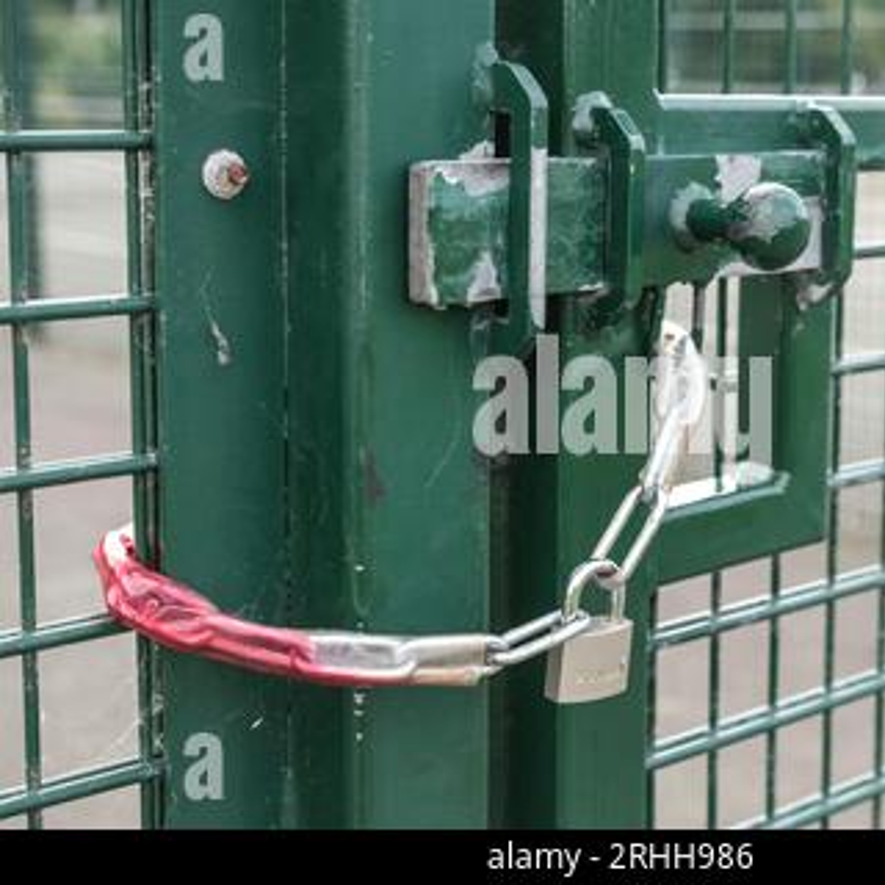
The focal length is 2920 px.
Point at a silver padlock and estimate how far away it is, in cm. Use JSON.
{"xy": [593, 645], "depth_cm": 141.2}
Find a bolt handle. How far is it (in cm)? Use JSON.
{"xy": [756, 225], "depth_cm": 144.8}
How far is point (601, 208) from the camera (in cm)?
143.0
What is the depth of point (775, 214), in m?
1.449
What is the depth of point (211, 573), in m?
1.405
